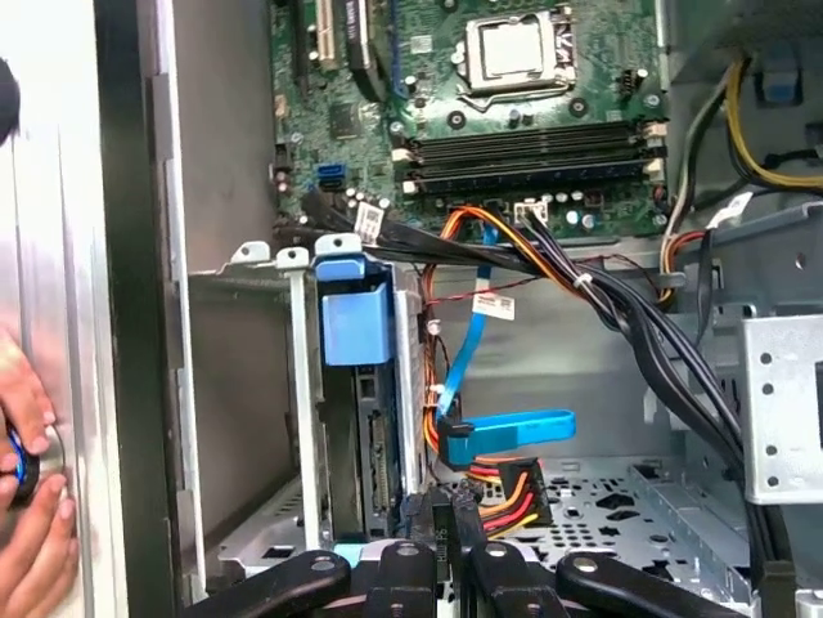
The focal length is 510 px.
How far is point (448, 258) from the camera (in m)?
0.267
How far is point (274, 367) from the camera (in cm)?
32.2
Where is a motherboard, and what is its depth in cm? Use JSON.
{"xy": [421, 108], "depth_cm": 32.2}
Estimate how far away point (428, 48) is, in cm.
32.2
